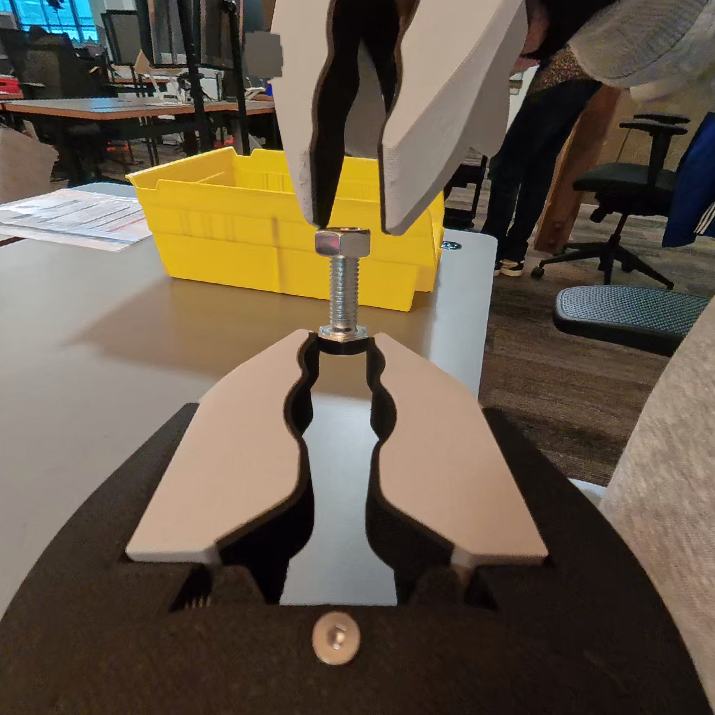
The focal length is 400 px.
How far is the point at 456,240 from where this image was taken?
585mm

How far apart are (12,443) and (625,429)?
1.586m

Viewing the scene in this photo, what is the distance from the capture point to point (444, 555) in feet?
0.210

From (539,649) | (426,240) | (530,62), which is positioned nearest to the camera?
(539,649)

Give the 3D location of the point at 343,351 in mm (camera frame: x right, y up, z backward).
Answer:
(-5, 2, -132)

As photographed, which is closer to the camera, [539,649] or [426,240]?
[539,649]

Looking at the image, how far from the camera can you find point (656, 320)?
1.068 ft

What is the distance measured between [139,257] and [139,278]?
0.063 metres

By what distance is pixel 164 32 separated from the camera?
0.940 m

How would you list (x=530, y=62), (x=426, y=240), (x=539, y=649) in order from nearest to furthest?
(x=539, y=649) → (x=530, y=62) → (x=426, y=240)

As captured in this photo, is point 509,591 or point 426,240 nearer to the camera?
point 509,591

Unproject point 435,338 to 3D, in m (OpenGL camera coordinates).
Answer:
(0.069, 0.016, -0.361)

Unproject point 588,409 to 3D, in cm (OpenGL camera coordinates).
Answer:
(81.3, -18.7, -144.7)

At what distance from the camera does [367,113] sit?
146 mm

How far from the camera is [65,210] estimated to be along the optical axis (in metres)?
0.611

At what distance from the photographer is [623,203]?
2.050 m

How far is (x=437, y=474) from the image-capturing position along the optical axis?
0.077 meters

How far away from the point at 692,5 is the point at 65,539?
31.0 cm

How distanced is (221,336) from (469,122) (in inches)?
11.23

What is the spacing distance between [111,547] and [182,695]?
0.028 metres

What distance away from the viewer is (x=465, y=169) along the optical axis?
7.719 ft

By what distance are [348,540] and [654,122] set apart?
239.5 centimetres
